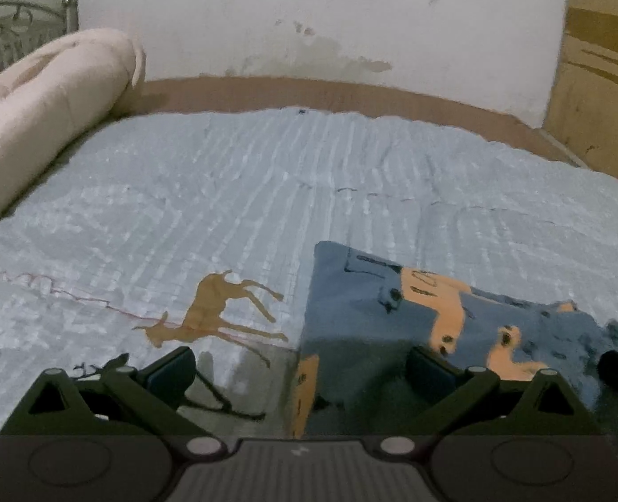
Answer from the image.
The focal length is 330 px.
Is the separation between the spot at pixel column 236, row 427 and the camera under 300 millimetres? (yes/no)
Answer: yes
What's the depth of the spot at pixel column 439, row 230 in this frame?
Answer: 292 millimetres
Which is closer: the spot at pixel column 250, row 314, the spot at pixel column 249, row 57?
Answer: the spot at pixel column 250, row 314
What is the depth value of the spot at pixel column 94, row 286?
Answer: 207 millimetres
depth check: the spot at pixel column 384, row 91 vs the spot at pixel column 307, row 209, which is farther
Answer: the spot at pixel column 384, row 91
